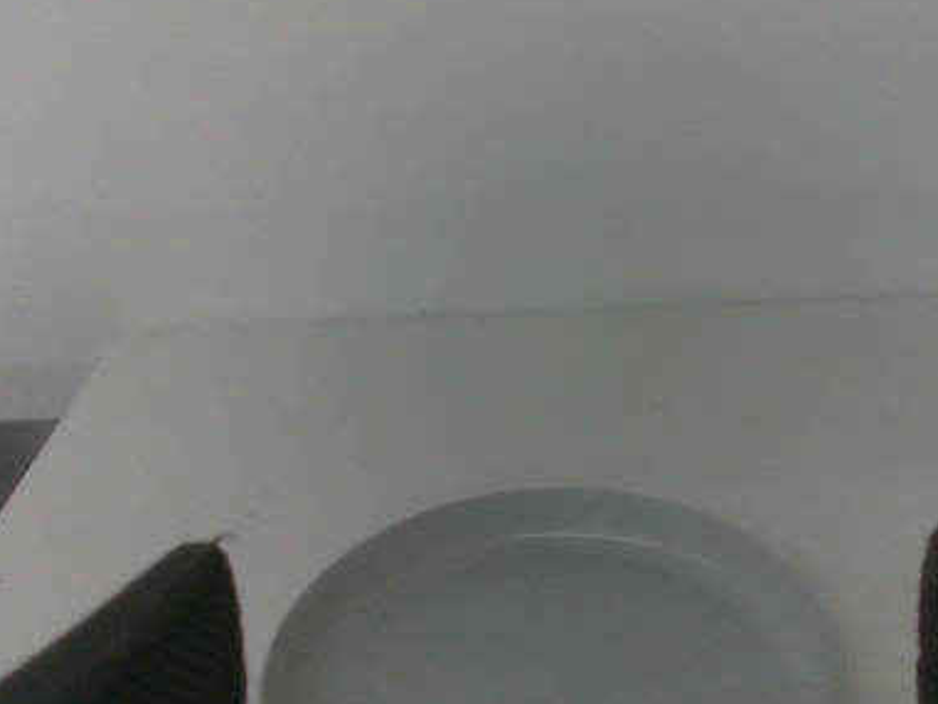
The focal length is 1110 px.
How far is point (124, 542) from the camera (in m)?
0.464
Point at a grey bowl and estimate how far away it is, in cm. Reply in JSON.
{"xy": [555, 660], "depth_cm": 39.2}
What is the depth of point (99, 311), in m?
0.648
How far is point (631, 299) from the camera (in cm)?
66.9
